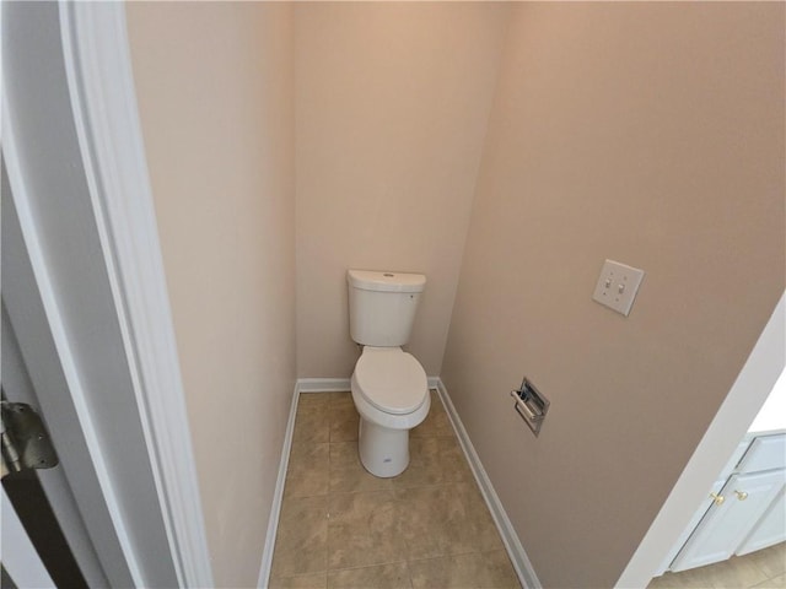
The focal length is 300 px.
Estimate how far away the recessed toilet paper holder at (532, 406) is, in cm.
109.5
